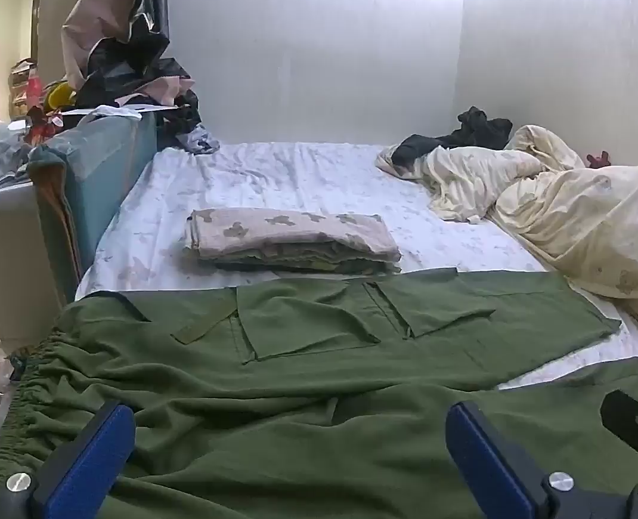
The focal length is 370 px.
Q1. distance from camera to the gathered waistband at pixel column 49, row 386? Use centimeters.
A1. ~28.5 cm.

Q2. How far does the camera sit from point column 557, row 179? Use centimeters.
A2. ~76.8 cm.

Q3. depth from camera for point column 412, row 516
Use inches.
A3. ~9.7 in.

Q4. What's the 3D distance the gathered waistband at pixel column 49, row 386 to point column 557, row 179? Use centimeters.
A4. ~105.6 cm.

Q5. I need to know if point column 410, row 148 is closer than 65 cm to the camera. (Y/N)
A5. N.

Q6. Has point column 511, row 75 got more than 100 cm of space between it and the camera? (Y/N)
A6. Y.

